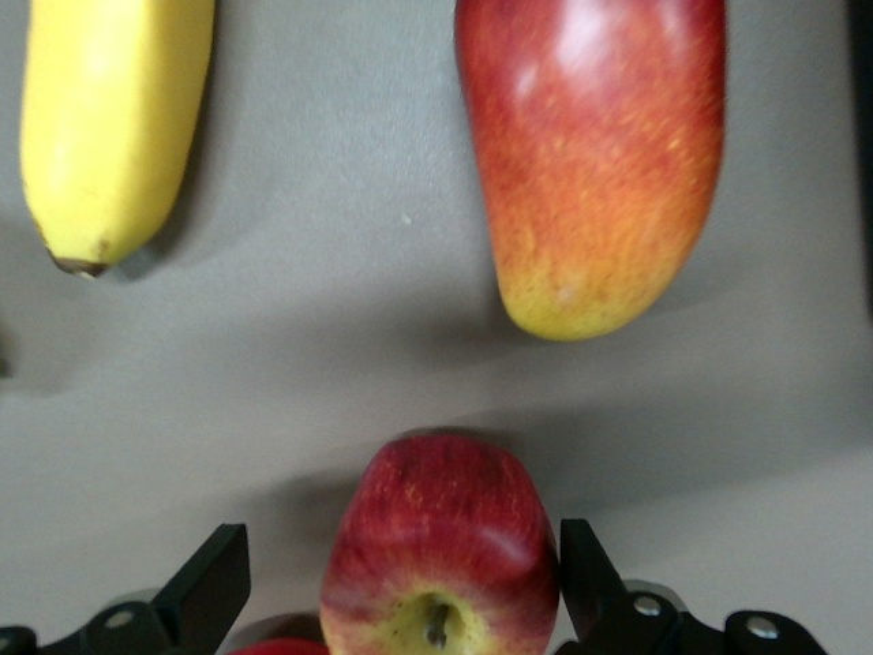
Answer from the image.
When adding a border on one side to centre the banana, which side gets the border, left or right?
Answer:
Left.
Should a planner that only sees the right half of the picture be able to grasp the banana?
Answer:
No.
